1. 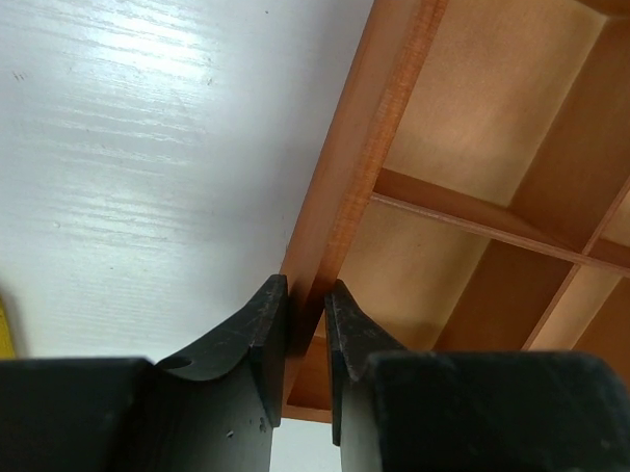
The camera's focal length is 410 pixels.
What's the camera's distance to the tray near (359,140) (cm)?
11.1 cm.
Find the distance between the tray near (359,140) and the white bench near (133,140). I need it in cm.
8.8 cm.
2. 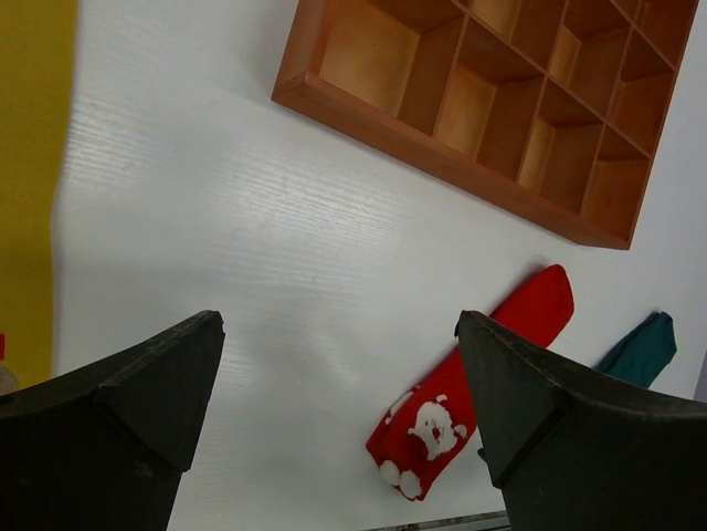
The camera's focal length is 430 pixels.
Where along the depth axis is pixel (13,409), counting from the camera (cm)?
6.8 cm.
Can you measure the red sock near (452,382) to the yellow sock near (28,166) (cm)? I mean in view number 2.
32.0 cm.
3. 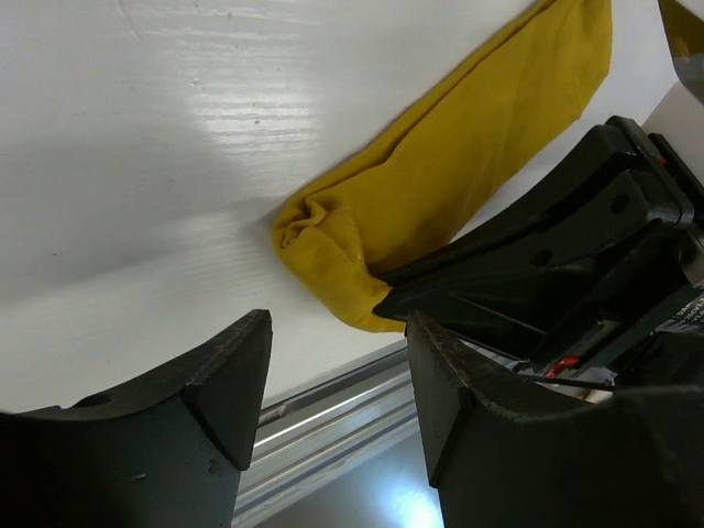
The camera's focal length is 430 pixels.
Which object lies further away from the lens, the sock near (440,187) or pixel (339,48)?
The sock near (440,187).
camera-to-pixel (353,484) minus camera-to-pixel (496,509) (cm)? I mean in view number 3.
29.8 cm.
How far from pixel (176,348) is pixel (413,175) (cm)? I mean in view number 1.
13.0 cm.
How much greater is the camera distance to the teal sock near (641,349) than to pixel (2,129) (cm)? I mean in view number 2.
31.9 cm.
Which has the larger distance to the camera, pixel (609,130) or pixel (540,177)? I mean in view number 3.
Pixel (540,177).
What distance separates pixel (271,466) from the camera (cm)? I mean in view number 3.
28.3 cm.
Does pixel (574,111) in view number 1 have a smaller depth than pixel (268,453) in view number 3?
Yes.
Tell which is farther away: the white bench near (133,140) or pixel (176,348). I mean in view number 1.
Pixel (176,348).
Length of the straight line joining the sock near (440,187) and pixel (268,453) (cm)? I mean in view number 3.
19.6 cm.
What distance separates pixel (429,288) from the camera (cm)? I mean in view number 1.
18.5 cm.
